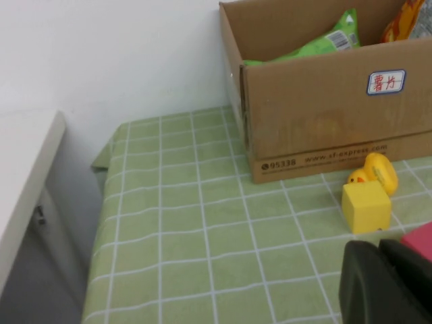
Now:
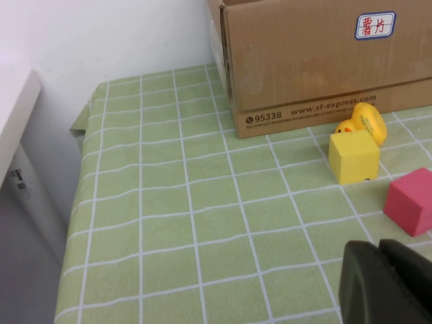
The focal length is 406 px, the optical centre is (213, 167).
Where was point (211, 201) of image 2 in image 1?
[228, 247]
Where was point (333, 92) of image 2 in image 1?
[346, 142]
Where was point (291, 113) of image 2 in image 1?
[305, 160]
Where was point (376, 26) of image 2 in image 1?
[387, 83]
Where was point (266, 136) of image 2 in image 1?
[281, 182]
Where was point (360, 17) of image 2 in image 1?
[372, 74]
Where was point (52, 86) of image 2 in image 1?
[76, 126]
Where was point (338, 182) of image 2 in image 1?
[351, 231]
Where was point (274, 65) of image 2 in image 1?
[289, 118]
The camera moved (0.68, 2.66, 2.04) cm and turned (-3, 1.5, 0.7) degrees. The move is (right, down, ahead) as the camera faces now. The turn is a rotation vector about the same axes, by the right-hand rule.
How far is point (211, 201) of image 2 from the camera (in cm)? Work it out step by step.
Same point in image 1: (228, 247)
Lens distortion: small
Without the rotation = (228, 247) rotated by (3, -1.5, -0.7) degrees = (218, 225)
Parallax in y = 225 − 201 = 24 px
Pixels from centre = 225 − 167 = 58 px
Depth = (focal length × move down − pixels from centre × move ahead) ÷ parallax = (406 × 2.66 − 58 × 2.04) ÷ 24 = (1079.96 − 118.32) ÷ 24 = 961.64 ÷ 24 = 40.1 cm
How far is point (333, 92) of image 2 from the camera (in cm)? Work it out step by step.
Same point in image 1: (346, 142)
Lens distortion: small
Without the rotation = (346, 142) rotated by (3, -1.5, -0.7) degrees = (334, 119)
Parallax in y = 119 − 92 = 27 px
Pixels from centre = 119 − 167 = -48 px
Depth = (focal length × move down − pixels from centre × move ahead) ÷ parallax = (406 × 2.66 − (-48) × 2.04) ÷ 27 = (1079.96 − (-97.92)) ÷ 27 = 1177.88 ÷ 27 = 43.6 cm
